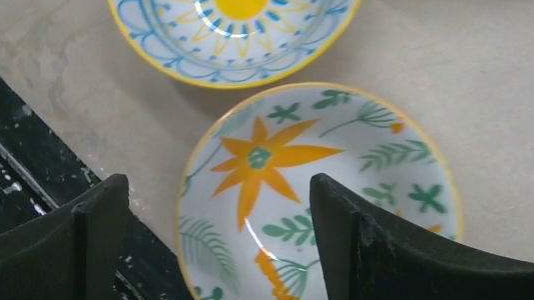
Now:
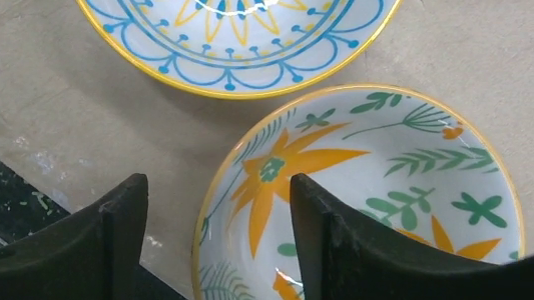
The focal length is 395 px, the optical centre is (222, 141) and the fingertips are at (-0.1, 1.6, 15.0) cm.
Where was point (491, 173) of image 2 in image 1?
[431, 164]
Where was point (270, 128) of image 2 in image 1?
[242, 113]
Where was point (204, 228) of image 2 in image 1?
[186, 184]
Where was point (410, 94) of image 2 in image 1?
[357, 92]
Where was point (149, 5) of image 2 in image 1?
[173, 25]
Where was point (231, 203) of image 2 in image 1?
[217, 176]
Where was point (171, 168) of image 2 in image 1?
[183, 154]
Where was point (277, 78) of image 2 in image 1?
[251, 75]
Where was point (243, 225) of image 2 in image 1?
[233, 202]
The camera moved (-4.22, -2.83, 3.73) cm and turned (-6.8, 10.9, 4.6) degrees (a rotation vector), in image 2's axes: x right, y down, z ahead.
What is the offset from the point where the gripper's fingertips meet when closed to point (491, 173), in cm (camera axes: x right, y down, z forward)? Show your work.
Match in image 1: (431, 164)
Lens distortion: small
Without the rotation = (431, 164) rotated by (6.8, -10.9, -4.6) degrees = (342, 104)
Disparity in x = 342 − 491 = -149 px
Pixels from centre = 342 − 222 = 120 px
Depth = (focal length × move right − pixels from centre × move ahead) ÷ disparity = (395 × (-4.22) − 120 × 3.73) ÷ (-149) = (-1666.9 − 447.6) ÷ (-149) = -2114.5 ÷ (-149) = 14.2 cm
Right of the camera = (x − centre x) × depth ÷ focal length = (491 − 222) × 14.2 ÷ 395 = 9.7 cm
Down from the camera = (y − centre y) × depth ÷ focal length = (173 − 141) × 14.2 ÷ 395 = 1.2 cm
Offset = (right, down, depth) − fingertips = (9.7, 1.2, 14.2) − (-0.1, 1.6, 15.0) = (9.8, -0.4, -0.8) cm
Between the fingers? no
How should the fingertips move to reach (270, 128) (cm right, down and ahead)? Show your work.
Match in image 1: (242, 113)
Lens distortion: small
Without the rotation = (242, 113) rotated by (6.8, -10.9, -4.6) degrees = (162, 66)
Disparity in x = 162 − 270 = -108 px
Pixels from centre = 162 − 222 = -60 px
Depth = (focal length × move right − pixels from centre × move ahead) ÷ disparity = (395 × (-4.22) − (-60) × 3.73) ÷ (-108) = (-1666.9 − (-223.8)) ÷ (-108) = -1443.1 ÷ (-108) = 13.4 cm
Right of the camera = (x − centre x) × depth ÷ focal length = (270 − 222) × 13.4 ÷ 395 = 1.6 cm
Down from the camera = (y − centre y) × depth ÷ focal length = (128 − 141) × 13.4 ÷ 395 = -0.4 cm
Offset = (right, down, depth) − fingertips = (1.6, -0.4, 13.4) − (-0.1, 1.6, 15.0) = (1.7, -2.0, -1.6) cm
Between the fingers? no
